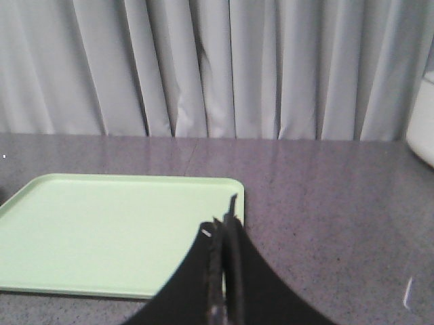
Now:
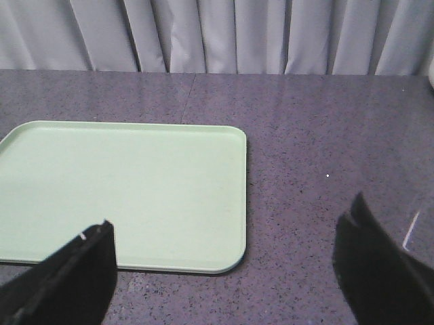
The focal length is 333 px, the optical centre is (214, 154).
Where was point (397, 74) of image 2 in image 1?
[380, 140]
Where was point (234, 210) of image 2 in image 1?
hidden
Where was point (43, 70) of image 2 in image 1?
[60, 135]
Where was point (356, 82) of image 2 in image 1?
[343, 146]
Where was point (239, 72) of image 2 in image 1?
[238, 137]
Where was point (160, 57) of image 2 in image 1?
[167, 124]
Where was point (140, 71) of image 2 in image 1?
[149, 135]
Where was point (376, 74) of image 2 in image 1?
[361, 139]
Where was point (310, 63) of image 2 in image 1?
[300, 130]
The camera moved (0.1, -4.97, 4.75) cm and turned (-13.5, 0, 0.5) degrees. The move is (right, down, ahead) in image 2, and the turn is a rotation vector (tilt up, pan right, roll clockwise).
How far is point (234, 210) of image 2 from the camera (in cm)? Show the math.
In image 1: hidden, so can't triangulate
Estimated depth ≈ 40.9 cm
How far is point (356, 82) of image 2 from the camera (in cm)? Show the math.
In image 1: (343, 146)
Lens distortion: small
Corrected for the turn = (343, 146) rotated by (13.5, 0, -0.5) degrees = (347, 64)
Disparity in y = 64 - 82 = -18 px
Pixels from centre = 64 - 154 = -90 px
Depth = (focal length * move down - pixels from centre * move ahead) / disparity = (333 * (-4.97) - (-90) * 4.75) / (-18) = (-1655.01 - (-427.5)) / (-18) = -1227.51 / (-18) = 68.2 cm
